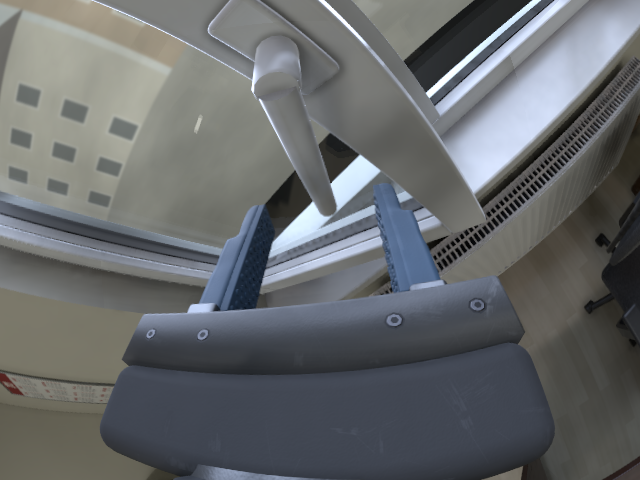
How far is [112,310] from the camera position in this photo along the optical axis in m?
0.430

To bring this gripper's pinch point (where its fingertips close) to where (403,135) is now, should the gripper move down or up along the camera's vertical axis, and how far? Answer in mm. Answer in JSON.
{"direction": "up", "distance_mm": 63}

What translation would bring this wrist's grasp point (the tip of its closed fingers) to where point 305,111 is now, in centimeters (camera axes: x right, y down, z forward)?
(-0.7, -4.0, -3.8)

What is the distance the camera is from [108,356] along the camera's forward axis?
1.897 ft

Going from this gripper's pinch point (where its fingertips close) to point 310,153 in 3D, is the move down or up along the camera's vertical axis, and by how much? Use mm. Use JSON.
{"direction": "up", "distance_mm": 26}

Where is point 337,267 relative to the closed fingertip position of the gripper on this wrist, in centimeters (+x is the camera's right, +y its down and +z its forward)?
(3.3, 7.0, 38.0)

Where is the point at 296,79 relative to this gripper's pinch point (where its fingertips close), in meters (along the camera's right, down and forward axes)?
(-0.010, -0.047, -0.055)

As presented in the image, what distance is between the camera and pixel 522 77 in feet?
1.294

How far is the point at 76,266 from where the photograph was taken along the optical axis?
1.347ft

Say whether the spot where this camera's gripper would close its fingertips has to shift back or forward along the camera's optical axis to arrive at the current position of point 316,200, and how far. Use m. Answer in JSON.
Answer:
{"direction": "forward", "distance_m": 0.031}

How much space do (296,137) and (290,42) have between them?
0.046 meters

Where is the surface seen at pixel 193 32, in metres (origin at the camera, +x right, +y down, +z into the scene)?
(-0.063, -0.104, 0.103)

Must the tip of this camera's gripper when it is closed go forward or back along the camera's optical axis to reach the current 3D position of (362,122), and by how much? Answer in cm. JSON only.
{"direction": "forward", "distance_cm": 2.9}

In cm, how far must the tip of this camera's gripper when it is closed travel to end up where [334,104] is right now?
7.2

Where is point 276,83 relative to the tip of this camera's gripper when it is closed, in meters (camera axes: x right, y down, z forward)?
(-0.018, -0.045, -0.056)

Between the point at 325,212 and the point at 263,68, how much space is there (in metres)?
0.122

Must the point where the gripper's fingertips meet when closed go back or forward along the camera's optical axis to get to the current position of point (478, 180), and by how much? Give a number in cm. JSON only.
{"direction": "forward", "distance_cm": 29.0}

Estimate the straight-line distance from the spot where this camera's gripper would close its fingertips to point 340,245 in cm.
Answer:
35.0

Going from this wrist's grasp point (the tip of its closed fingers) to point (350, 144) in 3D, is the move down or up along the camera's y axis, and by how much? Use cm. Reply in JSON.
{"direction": "up", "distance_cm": 5.7}
